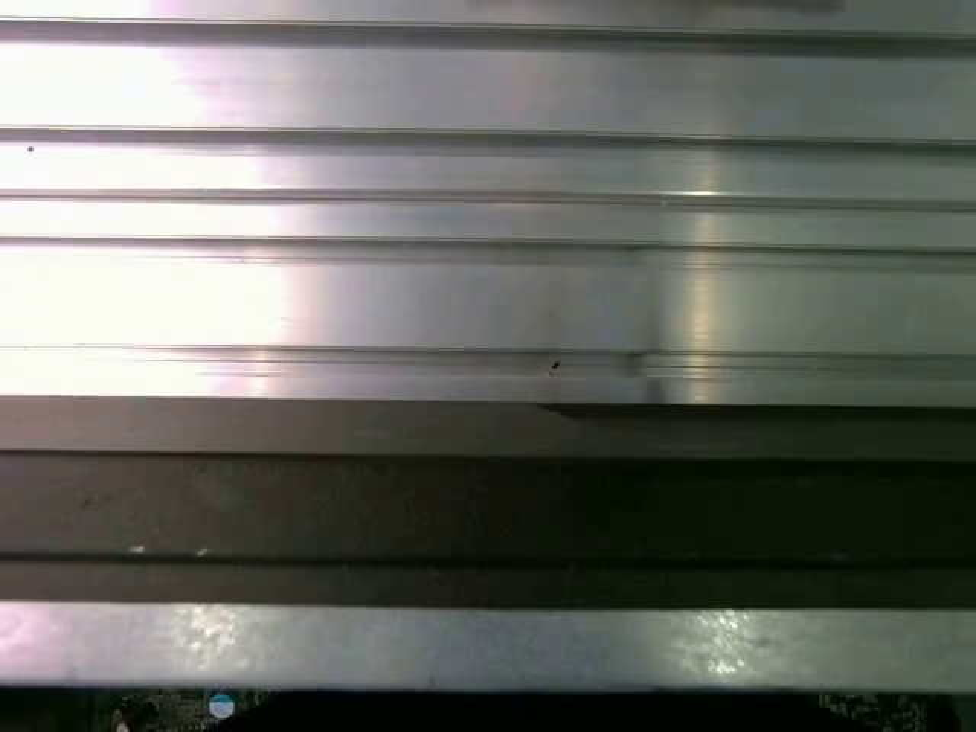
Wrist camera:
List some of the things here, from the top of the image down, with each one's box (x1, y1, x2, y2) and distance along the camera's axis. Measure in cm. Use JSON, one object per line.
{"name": "silver metal bar", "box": [0, 40, 976, 142], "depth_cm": 21.3}
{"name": "silver metal bar", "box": [0, 133, 976, 210], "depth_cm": 21.7}
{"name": "silver metal bar", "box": [0, 242, 976, 406], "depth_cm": 22.4}

